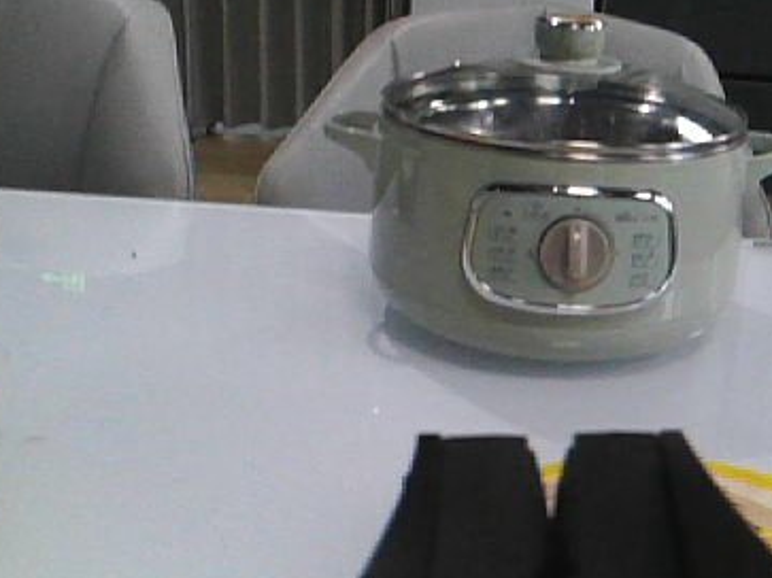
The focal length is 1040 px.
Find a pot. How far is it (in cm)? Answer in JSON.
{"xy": [558, 209], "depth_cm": 58.3}
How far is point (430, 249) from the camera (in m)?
0.620
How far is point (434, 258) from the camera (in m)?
0.618
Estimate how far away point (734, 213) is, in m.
0.659
